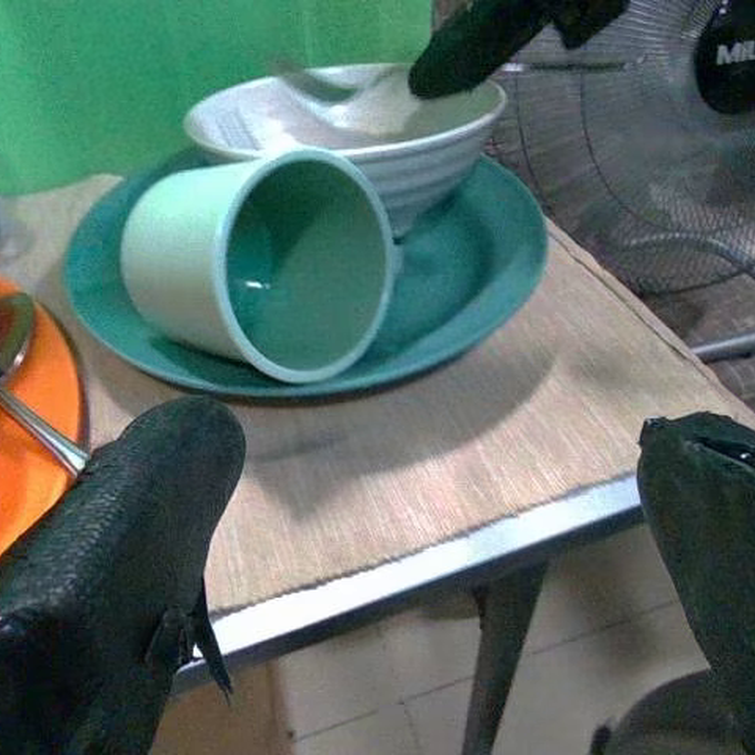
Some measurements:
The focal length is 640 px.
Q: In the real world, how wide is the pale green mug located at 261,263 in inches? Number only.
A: 4.0
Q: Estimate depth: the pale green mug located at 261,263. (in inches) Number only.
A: 10.7
